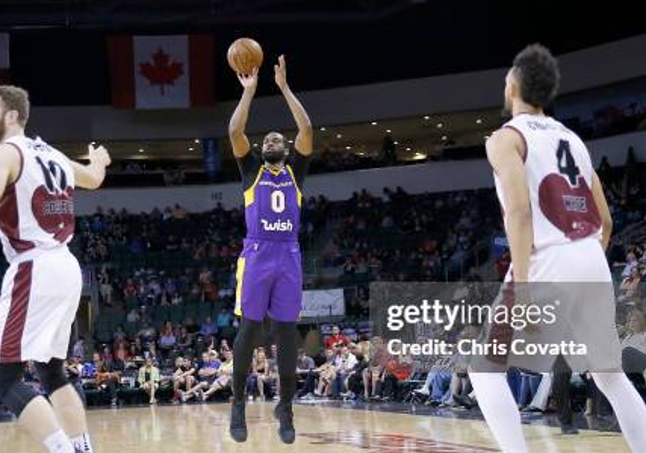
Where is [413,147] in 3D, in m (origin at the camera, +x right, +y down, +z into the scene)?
(3.20, -2.77, 39.24)

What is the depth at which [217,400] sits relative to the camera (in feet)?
70.0

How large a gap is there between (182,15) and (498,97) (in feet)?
30.3

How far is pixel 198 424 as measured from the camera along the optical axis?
1370 centimetres

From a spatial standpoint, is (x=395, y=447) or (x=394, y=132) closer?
(x=395, y=447)

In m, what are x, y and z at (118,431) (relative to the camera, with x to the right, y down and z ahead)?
(-2.44, 2.44, 13.18)

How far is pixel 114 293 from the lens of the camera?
95.4ft

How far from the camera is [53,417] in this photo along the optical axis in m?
5.29

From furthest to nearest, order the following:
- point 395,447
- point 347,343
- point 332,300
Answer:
1. point 332,300
2. point 347,343
3. point 395,447

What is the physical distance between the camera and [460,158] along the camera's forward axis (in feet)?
106

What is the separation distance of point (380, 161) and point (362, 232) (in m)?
3.89

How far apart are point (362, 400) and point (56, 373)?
1311cm

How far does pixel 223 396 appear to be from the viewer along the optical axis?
21405 millimetres

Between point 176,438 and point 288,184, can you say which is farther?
point 176,438

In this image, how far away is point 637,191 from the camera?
82.3 feet

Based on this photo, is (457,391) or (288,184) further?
(457,391)

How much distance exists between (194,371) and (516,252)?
1819 centimetres

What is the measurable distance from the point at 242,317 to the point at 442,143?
3252 cm

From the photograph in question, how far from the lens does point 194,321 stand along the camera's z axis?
26.6 meters

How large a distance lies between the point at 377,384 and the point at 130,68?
688 inches

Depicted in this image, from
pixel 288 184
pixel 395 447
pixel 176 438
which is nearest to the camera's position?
pixel 288 184

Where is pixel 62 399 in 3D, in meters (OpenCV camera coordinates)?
(-1.32, 0.87, 5.59)

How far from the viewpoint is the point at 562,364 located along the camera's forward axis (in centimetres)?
844
